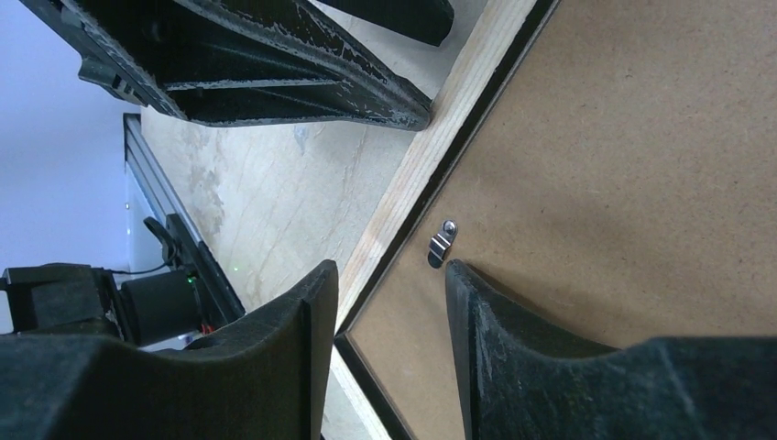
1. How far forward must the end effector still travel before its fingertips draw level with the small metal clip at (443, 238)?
0.5 in
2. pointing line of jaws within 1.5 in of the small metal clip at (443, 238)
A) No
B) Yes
B) Yes
